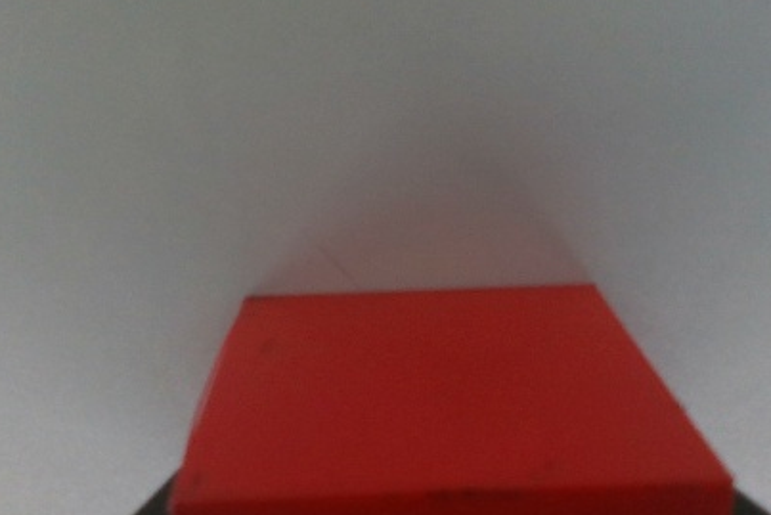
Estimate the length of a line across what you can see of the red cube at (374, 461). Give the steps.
Physical span ≈ 5.1 cm
Opposite edges: (184, 461), (720, 461)
Span in pixels = 720 − 184 = 536 px
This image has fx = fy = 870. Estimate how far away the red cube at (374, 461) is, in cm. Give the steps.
Depth = focal length × physical span / span in pixels = 870 × 5.1 / 536 = 8.3 cm
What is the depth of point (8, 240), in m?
0.111
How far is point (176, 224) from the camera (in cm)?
11.2
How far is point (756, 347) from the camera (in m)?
0.125
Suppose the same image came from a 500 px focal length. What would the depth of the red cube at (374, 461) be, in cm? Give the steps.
Depth = focal length × physical span / span in pixels = 500 × 5.1 / 536 = 4.8 cm
